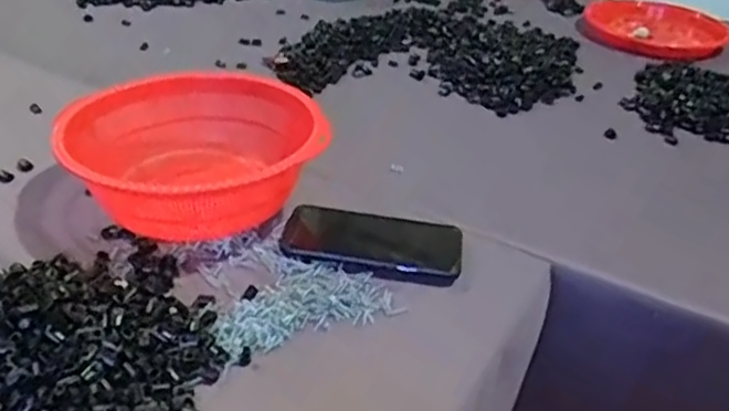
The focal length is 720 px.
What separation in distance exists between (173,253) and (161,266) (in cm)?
3.3

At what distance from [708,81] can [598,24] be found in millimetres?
285

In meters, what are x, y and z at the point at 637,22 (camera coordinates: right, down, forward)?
(0.494, -0.331, 1.294)

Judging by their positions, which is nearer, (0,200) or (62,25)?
(0,200)

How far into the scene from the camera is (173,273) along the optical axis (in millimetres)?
609

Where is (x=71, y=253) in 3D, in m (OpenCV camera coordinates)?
(-0.259, 0.042, 0.632)

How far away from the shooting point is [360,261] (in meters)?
0.638

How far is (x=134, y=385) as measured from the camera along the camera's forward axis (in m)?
0.498

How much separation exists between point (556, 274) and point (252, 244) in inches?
11.46

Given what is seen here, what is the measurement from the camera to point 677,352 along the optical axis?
65.3cm

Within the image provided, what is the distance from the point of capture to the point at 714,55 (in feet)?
3.826

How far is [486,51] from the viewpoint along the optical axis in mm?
1086

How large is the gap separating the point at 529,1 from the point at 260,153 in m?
0.829

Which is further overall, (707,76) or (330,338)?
(707,76)

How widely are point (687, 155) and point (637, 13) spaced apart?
1.811 ft

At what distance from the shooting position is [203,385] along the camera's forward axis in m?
0.516

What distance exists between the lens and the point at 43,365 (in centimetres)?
48.6

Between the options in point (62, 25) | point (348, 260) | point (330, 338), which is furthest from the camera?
point (62, 25)

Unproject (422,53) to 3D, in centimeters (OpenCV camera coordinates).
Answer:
(9.2, -24.0, 113.1)

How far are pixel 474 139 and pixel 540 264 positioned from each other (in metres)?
0.318

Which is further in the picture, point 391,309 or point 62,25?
point 62,25

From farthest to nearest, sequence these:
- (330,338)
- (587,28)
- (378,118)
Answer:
(587,28) > (378,118) > (330,338)

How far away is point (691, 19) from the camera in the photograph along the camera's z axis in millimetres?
1278
